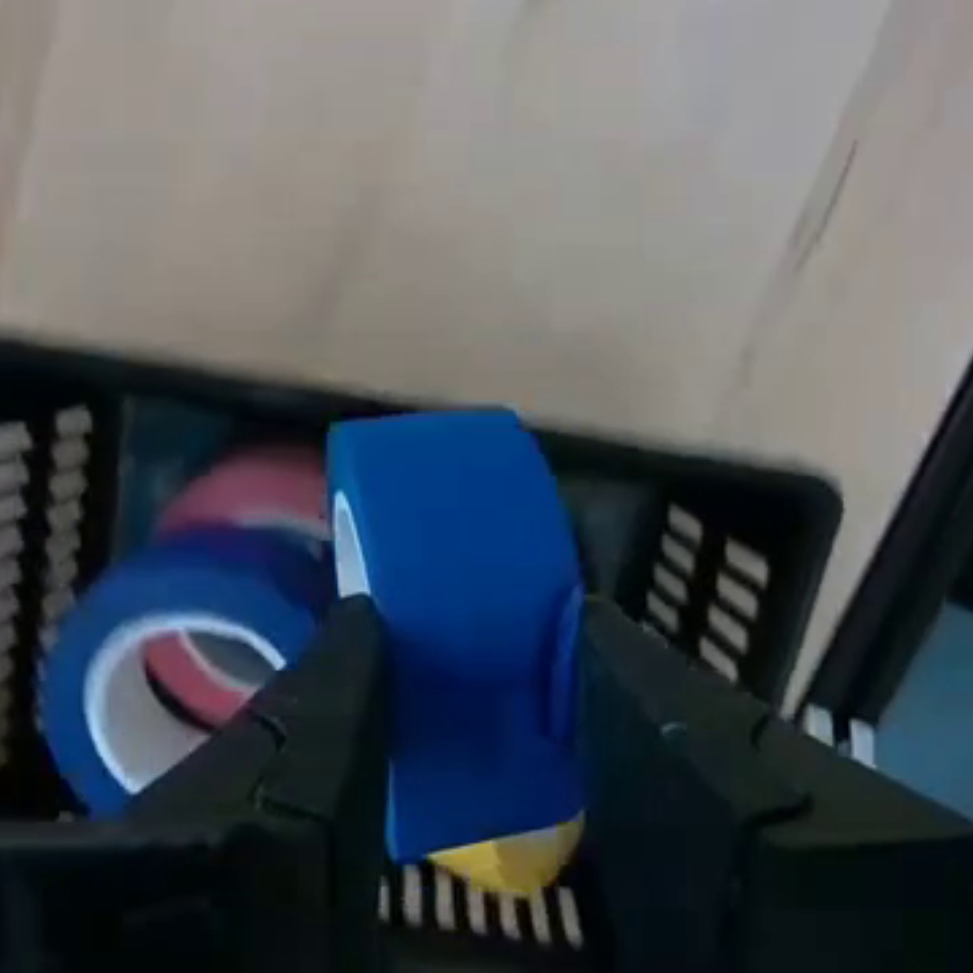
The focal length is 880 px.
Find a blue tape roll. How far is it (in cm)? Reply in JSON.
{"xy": [452, 539], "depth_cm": 10.3}
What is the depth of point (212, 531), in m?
0.171
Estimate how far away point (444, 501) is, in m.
0.107
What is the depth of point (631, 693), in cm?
7.8
